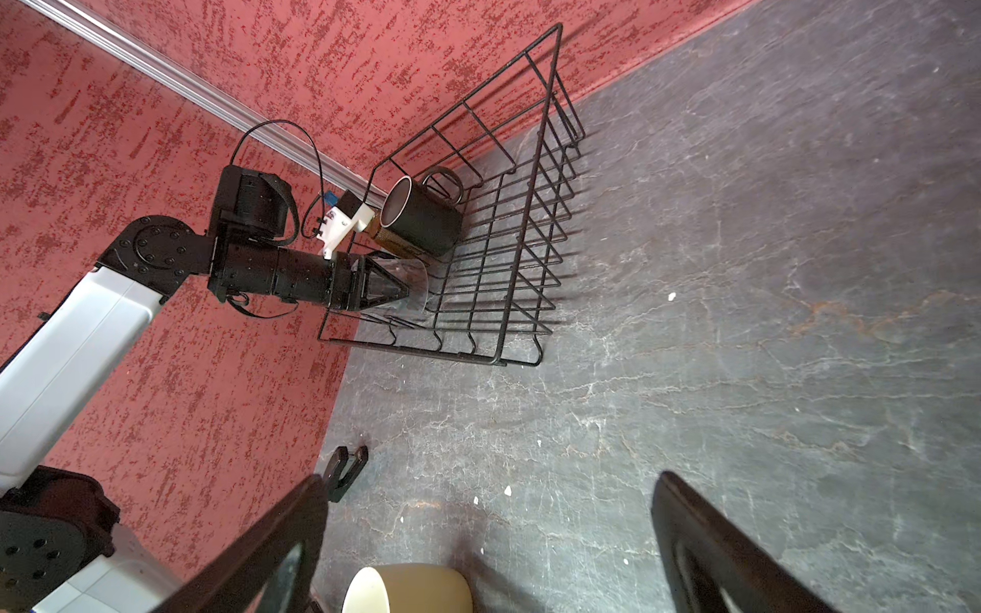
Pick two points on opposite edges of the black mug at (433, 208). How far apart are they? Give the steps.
Real span ~ 11.3 cm
Endpoints: (394, 186), (462, 225)
Span in pixels = sqrt((462 - 394)**2 + (225 - 186)**2) = 78 px
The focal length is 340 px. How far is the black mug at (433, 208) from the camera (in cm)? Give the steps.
Depth = focal length * real span / span in pixels = 340 * 11.3 / 78 = 49.3 cm
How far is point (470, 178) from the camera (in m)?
0.629
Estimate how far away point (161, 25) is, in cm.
54.7
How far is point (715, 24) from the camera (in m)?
0.361
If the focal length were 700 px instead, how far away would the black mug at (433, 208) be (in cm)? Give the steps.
Depth = focal length * real span / span in pixels = 700 * 11.3 / 78 = 101.4 cm
